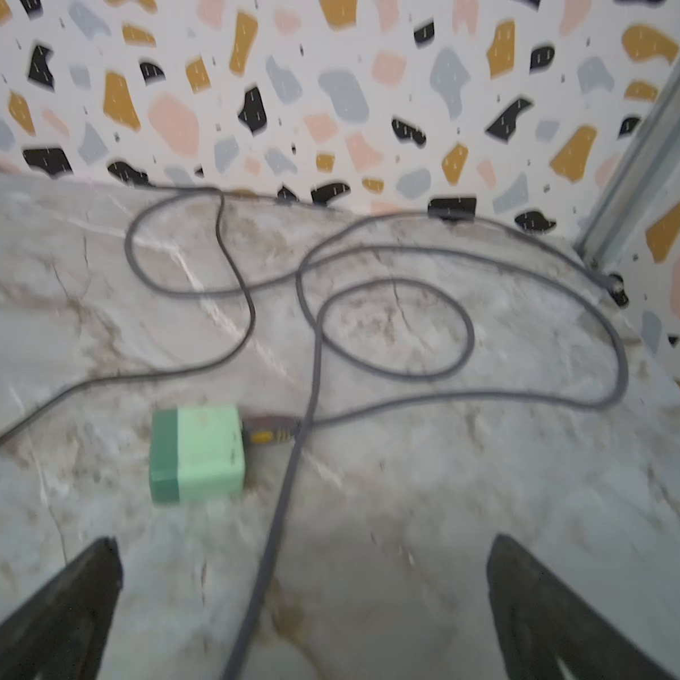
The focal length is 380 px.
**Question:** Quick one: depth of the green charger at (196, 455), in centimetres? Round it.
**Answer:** Approximately 18 cm

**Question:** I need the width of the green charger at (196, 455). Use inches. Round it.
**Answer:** Approximately 2 in

